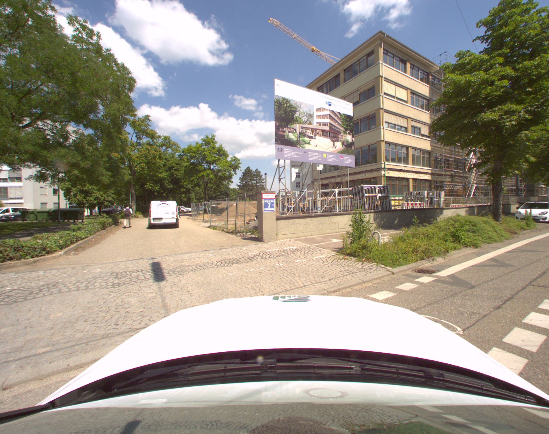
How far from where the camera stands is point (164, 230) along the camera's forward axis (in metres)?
15.9

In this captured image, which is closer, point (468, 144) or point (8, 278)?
point (8, 278)

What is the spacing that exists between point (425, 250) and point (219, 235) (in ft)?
29.6

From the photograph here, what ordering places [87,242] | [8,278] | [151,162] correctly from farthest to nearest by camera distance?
1. [151,162]
2. [87,242]
3. [8,278]

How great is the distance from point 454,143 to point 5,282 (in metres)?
18.2

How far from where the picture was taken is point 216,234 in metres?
12.3

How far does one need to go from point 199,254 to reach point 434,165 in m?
43.2

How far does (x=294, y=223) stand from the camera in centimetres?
990

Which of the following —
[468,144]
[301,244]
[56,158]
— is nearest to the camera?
[301,244]

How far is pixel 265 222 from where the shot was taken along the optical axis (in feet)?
29.8

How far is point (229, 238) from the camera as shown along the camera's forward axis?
412 inches

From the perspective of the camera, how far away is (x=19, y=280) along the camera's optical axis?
17.6 ft

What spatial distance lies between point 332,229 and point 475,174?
43742 millimetres

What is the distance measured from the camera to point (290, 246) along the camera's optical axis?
8.05 meters

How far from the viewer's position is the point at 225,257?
6882 mm

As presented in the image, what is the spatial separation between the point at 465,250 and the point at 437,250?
3.81 ft

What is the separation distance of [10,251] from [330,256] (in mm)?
8293

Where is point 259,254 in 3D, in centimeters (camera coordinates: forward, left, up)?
(710, 42, -112)

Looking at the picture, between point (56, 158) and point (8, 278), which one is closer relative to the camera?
point (8, 278)

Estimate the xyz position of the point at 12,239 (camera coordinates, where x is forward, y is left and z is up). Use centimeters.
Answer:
(653, 682, -55)

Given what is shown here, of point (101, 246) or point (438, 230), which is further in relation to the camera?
point (101, 246)

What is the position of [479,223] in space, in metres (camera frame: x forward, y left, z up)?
(8.45, -7.93, -0.26)

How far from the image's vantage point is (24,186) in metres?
46.6
